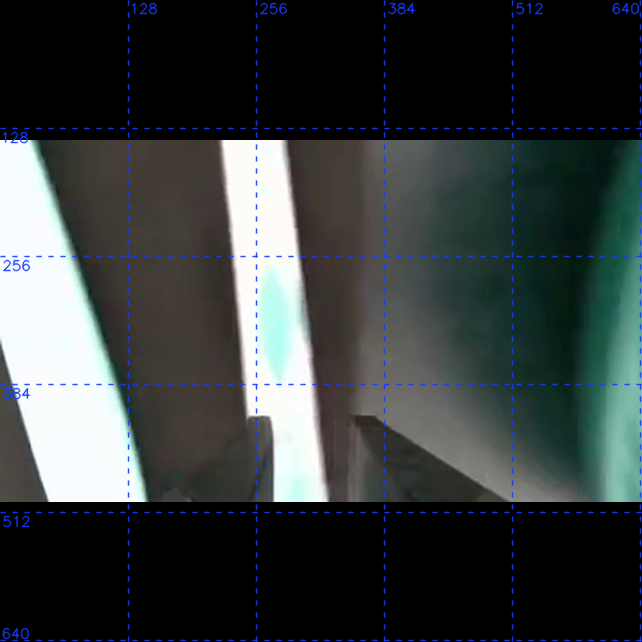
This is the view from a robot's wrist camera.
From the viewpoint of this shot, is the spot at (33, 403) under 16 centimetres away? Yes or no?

Yes

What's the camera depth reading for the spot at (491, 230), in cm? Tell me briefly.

Roughly 13.4 centimetres.

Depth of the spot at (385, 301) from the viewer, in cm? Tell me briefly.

Maybe 13.2 centimetres.

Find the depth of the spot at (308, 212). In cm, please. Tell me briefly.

11.6 centimetres.

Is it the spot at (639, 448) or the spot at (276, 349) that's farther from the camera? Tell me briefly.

The spot at (639, 448), by depth.

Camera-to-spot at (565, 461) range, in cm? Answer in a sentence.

It's about 16.5 centimetres away.

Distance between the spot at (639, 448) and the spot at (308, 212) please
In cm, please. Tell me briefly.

approx 11.2 centimetres

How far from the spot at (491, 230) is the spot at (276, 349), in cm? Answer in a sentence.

My estimate is 5.5 centimetres.

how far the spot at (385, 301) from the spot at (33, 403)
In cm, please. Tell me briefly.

Straight line: 7.8 centimetres.

